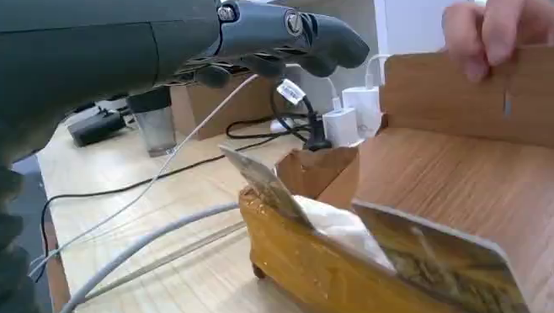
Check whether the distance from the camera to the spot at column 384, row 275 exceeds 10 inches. No.
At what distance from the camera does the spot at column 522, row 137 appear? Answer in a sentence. I'd say 9.0 inches.
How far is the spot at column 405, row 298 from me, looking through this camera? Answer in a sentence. That's 5.6 inches.
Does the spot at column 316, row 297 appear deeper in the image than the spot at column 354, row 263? Yes.
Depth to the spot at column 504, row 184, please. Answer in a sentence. It's roughly 8.3 inches from the lens.
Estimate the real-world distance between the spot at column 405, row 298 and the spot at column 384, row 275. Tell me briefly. ~0.5 inches
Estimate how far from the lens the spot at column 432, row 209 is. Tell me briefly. About 8.5 inches.
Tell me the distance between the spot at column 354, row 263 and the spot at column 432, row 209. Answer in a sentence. I'd say 3.2 inches.
